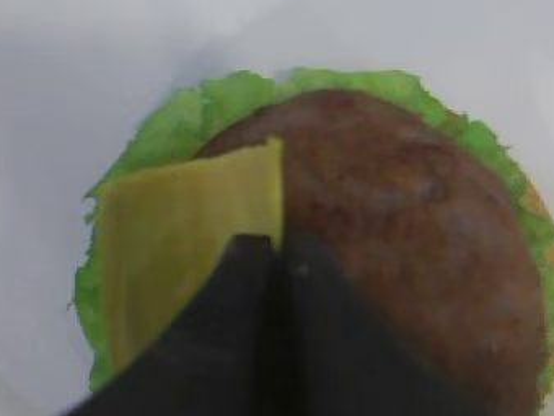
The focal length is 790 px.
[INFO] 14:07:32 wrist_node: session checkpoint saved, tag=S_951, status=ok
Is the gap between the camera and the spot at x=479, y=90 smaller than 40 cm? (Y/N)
Y
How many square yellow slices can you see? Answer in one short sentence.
I can see one square yellow slice.
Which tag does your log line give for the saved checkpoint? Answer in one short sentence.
The tag for the saved checkpoint is S_951.
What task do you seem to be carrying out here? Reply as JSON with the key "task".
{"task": "assembling a hamburger"}
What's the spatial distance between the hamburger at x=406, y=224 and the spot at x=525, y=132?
Approx. 5.5 cm
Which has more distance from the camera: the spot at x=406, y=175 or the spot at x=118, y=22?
The spot at x=118, y=22
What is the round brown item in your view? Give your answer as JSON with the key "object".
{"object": "burger patty"}
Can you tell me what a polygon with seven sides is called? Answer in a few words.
A heptagon.
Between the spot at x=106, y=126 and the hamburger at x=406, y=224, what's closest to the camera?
The hamburger at x=406, y=224
